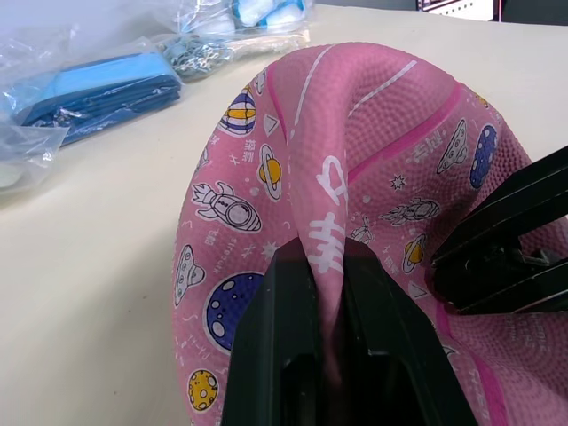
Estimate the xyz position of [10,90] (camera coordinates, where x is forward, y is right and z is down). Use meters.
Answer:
(0.385, -0.308, -0.142)

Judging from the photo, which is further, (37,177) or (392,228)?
(37,177)

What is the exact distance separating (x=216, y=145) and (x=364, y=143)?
52 millimetres

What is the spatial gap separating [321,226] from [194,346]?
0.062 metres

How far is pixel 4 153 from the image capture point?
1.058 ft

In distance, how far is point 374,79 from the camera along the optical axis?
9.0cm

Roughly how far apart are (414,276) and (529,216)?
4.5 cm

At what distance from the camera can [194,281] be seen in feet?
0.371

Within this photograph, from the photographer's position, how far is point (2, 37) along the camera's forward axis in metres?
0.480

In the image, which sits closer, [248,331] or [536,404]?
[248,331]

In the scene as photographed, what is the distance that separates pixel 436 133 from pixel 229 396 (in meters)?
0.091

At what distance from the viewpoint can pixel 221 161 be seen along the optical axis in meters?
0.121

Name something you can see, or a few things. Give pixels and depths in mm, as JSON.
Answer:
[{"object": "dented pink rubber ball", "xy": [373, 160], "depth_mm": 103}]

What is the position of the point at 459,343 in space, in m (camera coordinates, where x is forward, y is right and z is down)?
(0.120, 0.059, 0.043)

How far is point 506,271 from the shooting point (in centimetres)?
10.4

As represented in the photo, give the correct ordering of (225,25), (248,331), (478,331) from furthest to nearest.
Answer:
1. (225,25)
2. (478,331)
3. (248,331)

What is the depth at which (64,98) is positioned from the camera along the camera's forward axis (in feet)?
1.291

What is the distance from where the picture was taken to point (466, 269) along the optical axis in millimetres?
112
